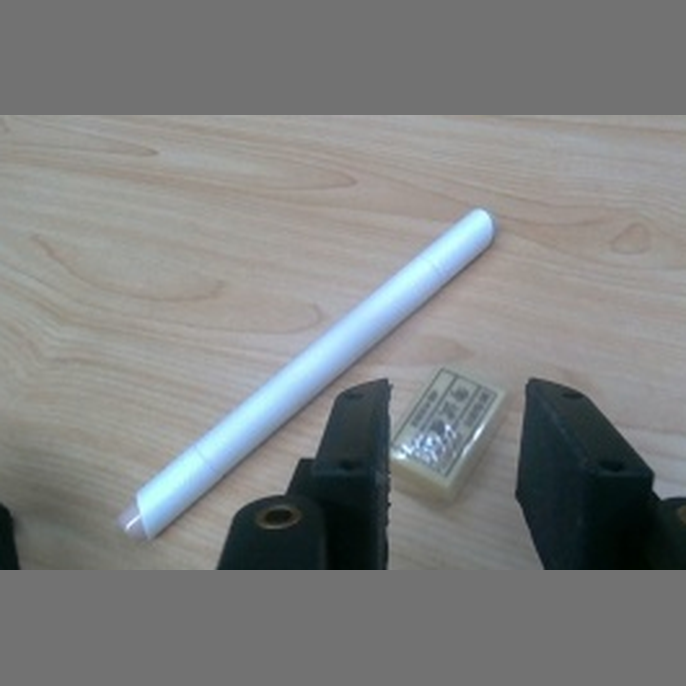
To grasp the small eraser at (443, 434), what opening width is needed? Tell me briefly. 22 mm wide.
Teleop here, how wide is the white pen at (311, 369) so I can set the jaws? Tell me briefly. 12 mm, roughly.
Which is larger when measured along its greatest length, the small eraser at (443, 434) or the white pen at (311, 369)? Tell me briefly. The white pen, by longest dimension.
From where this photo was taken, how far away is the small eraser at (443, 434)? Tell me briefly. It's roughly 148 mm from the lens.
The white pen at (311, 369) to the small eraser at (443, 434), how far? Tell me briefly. Just about 46 mm.
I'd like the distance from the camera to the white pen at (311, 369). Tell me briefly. Approximately 168 mm.
